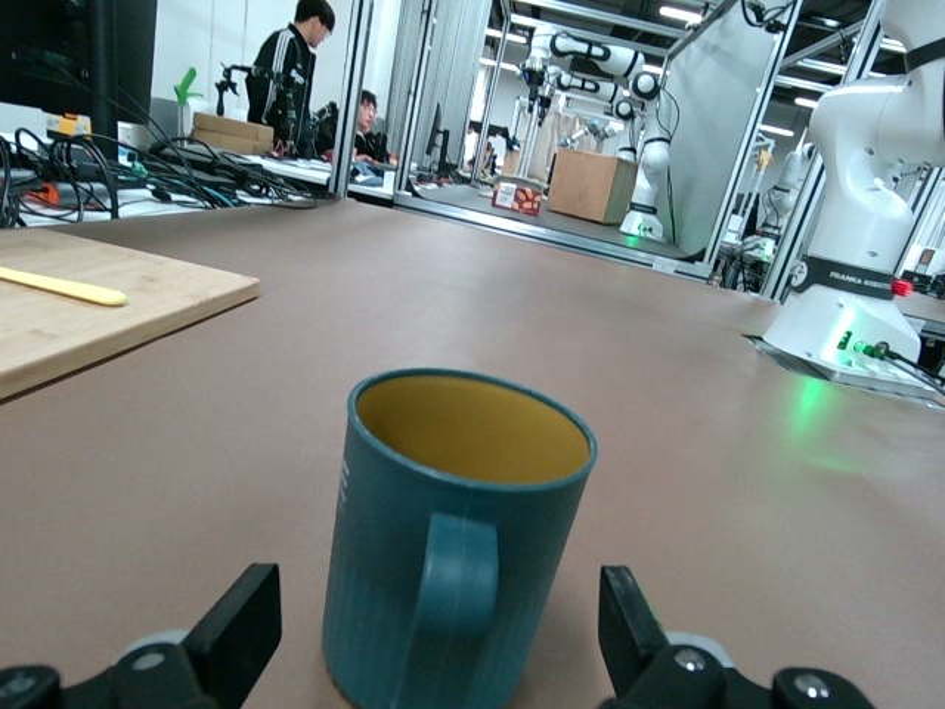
The in-plane displacement between the gripper axis and the cup amounts to one centimetre to the right and two centimetres up.
